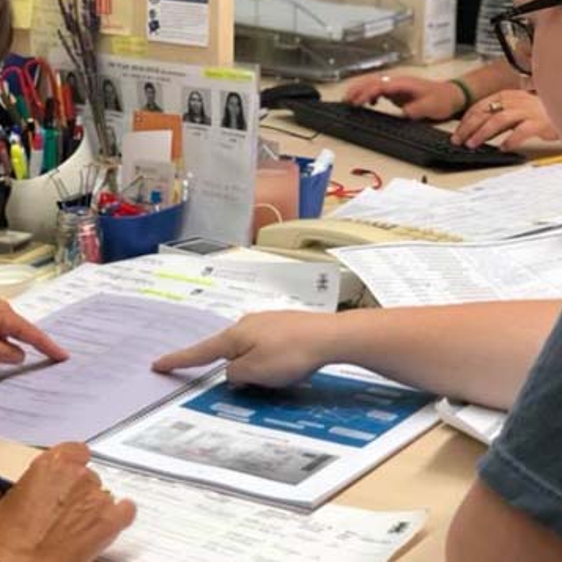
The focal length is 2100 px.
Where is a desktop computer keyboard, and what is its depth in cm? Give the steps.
Position in the image: (394, 136)
Endpoints: (277, 104), (523, 161)
Span in the image = sqrt((523 - 277)**2 + (161 - 104)**2) = 253 px
Actual span ~ 33.7 cm
Depth = focal length * actual span / span in the image = 2100 * 33.7 / 253 = 279.7 cm
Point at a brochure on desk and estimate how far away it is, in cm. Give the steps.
Position in the image: (274, 435)
Endpoints: (95, 454), (435, 419)
Span in the image = sqrt((435 - 95)**2 + (454 - 419)**2) = 342 px
Actual span ~ 29.8 cm
Depth = focal length * actual span / span in the image = 2100 * 29.8 / 342 = 183.0 cm
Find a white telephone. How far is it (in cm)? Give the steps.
Position in the image: (325, 236)
Endpoints: (257, 241), (421, 235)
Span in the image = sqrt((421 - 257)**2 + (241 - 235)**2) = 164 px
Actual span ~ 17.6 cm
Depth = focal length * actual span / span in the image = 2100 * 17.6 / 164 = 225.4 cm
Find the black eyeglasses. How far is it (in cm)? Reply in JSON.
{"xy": [525, 27], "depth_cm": 169.7}
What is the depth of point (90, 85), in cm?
238.7
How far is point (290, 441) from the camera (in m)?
1.818
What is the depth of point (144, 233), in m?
2.267
